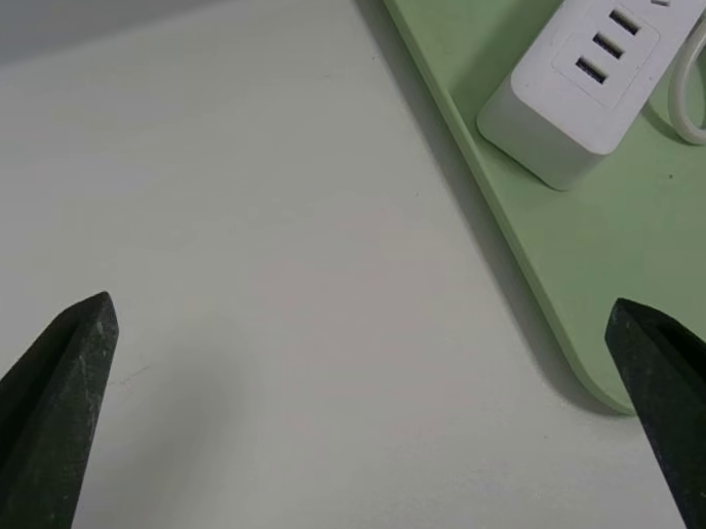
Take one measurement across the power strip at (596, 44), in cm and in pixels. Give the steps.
Real size ~ 4.7 cm
Edge pixels: (555, 13), (654, 88)
Size in pixels = sqrt((654 - 555)**2 + (88 - 13)**2) = 124 px
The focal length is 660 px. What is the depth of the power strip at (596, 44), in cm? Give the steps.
Distance from the camera = focal length * real size / size in pixels = 660 * 4.7 / 124 = 25.0 cm
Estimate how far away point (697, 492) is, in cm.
9.5
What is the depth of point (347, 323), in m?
0.247
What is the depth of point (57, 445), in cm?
9.6
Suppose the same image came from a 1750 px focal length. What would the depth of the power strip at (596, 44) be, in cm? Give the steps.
Distance from the camera = focal length * real size / size in pixels = 1750 * 4.7 / 124 = 66.3 cm
